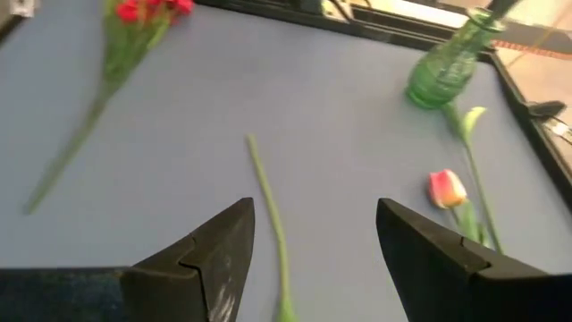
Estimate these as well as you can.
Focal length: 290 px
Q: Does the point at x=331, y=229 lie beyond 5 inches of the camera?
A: yes
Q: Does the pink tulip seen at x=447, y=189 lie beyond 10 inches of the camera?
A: yes
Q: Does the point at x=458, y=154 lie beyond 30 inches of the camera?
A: no
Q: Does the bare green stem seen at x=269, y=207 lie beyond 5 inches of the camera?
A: yes
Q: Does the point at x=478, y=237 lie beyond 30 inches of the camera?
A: no
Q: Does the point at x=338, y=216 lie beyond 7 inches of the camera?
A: yes
